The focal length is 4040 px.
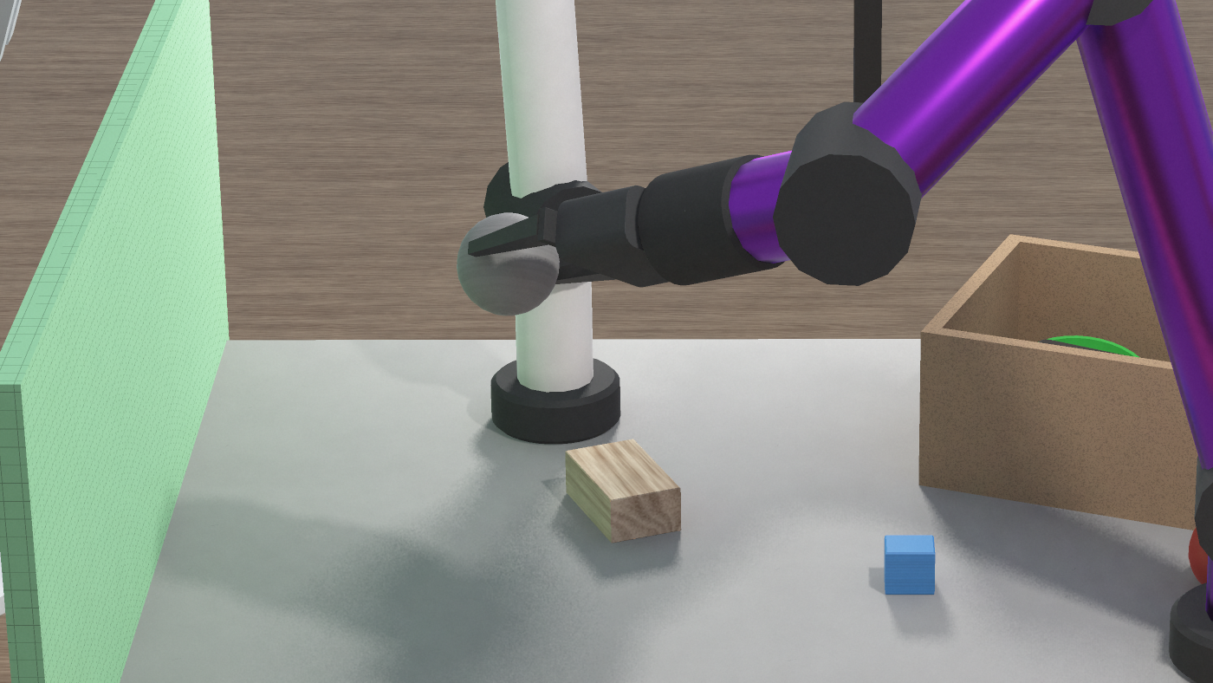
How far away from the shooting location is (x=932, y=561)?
8.971 ft

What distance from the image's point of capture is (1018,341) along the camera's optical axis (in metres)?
2.840

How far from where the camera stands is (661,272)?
8.200 ft

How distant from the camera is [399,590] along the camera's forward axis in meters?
2.766

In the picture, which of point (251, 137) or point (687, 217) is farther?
point (251, 137)

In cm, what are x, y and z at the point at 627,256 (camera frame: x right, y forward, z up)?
(1.3, 251.3, 5.3)

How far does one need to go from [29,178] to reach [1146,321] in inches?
129.55

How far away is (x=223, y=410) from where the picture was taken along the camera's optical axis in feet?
10.005

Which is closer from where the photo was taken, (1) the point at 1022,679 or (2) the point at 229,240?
(1) the point at 1022,679

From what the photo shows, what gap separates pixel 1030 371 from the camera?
2.835 metres

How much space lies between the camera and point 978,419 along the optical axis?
286.6 centimetres

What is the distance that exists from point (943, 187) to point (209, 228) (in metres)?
2.962

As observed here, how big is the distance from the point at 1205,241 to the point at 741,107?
3.762 m

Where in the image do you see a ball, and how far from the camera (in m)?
(507, 271), 2.589 m

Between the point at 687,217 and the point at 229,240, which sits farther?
the point at 229,240

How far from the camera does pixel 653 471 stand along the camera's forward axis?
2856 millimetres

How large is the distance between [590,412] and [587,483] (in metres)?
0.129

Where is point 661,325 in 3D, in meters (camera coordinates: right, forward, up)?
(0.075, 5.467, 0.022)
